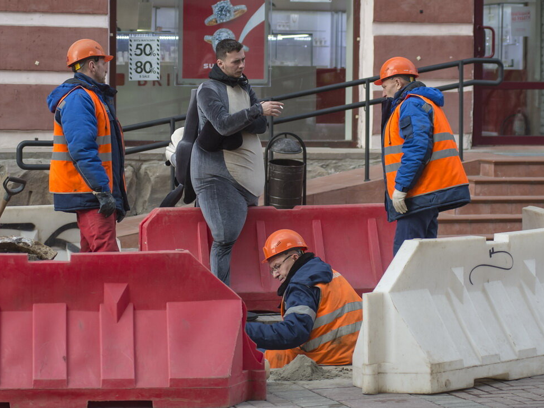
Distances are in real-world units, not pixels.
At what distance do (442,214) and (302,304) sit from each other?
7.94 m

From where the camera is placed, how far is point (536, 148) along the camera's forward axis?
23.4 m

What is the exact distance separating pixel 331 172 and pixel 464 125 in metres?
1.93

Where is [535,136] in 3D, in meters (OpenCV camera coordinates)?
(3.73, -0.96, 24.32)

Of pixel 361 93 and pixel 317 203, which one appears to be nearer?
pixel 317 203

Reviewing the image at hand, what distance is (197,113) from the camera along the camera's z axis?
1337 cm

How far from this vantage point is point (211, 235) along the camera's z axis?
47.3 ft

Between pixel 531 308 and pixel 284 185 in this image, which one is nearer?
pixel 531 308

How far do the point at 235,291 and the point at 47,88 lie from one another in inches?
318

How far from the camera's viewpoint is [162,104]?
23.2 meters

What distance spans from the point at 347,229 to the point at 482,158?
17.2 feet

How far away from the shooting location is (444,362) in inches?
383

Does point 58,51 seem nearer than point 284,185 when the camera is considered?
No

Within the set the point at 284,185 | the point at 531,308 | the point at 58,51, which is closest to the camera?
the point at 531,308

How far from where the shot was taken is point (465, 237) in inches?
422

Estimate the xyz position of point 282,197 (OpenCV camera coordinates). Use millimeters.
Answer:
(104, -59, 16359)

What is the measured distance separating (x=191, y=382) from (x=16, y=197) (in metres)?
12.1

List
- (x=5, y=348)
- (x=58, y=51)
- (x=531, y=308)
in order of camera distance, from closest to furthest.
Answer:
(x=5, y=348) < (x=531, y=308) < (x=58, y=51)

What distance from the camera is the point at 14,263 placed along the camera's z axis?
9377 mm

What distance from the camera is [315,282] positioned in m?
11.0

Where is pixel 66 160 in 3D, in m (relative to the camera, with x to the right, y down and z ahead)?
(-1.40, -0.30, 11.74)

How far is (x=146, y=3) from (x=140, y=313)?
13.8 m

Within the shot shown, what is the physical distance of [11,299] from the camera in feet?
31.0
